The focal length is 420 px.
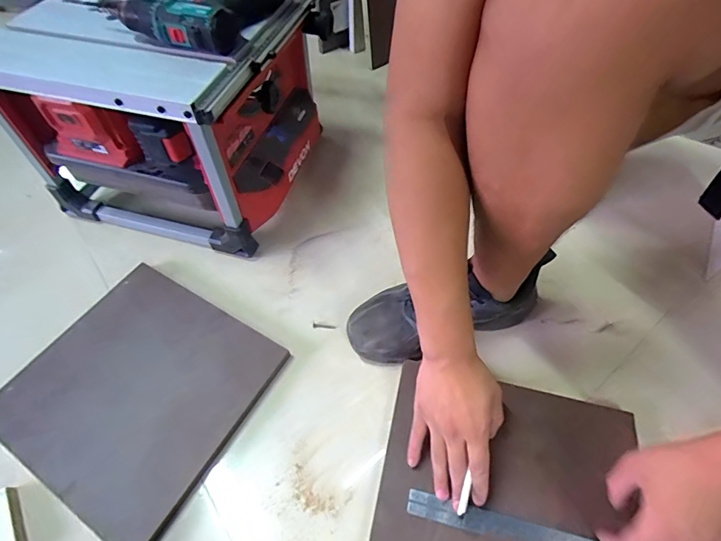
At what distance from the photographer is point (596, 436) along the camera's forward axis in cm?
54.6

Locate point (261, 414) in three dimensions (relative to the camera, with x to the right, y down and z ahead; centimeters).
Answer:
(-13.1, 19.0, 57.2)

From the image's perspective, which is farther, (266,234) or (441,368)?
(266,234)

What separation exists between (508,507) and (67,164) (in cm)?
78.0

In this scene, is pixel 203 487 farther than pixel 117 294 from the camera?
No

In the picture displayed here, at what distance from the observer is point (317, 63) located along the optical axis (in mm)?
1134

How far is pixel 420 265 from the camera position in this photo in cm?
40.9

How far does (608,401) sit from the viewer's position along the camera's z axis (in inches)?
22.73

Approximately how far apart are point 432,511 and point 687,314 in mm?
496

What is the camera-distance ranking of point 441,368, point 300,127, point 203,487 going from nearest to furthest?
point 441,368
point 203,487
point 300,127

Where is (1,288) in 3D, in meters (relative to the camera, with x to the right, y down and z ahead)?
(-0.590, 0.027, 0.691)

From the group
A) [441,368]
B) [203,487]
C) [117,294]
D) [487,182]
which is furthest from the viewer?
[117,294]

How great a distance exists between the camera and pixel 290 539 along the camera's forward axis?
0.498 metres

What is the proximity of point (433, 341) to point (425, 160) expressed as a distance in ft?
0.663

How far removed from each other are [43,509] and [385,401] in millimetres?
423

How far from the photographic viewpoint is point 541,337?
0.634 metres

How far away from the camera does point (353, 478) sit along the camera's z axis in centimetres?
53.3

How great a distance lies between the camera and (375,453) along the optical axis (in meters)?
0.549

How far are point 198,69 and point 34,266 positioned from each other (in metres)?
0.472

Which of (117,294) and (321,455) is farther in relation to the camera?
(117,294)

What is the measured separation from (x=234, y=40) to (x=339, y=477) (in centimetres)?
57.4

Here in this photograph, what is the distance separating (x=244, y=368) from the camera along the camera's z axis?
593 millimetres

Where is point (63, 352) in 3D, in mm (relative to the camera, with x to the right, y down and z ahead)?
(-416, 113, 594)
